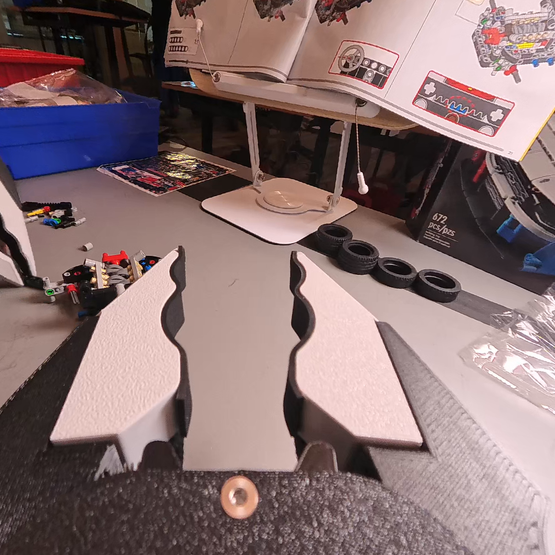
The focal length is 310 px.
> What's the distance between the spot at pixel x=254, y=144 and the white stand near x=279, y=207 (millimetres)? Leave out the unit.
109
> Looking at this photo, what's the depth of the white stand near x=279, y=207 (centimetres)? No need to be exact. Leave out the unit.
47
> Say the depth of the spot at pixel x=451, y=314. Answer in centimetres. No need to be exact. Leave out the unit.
33
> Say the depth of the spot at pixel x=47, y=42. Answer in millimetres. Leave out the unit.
3985
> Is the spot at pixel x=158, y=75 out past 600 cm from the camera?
no
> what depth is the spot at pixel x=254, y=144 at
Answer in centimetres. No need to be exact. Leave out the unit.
48
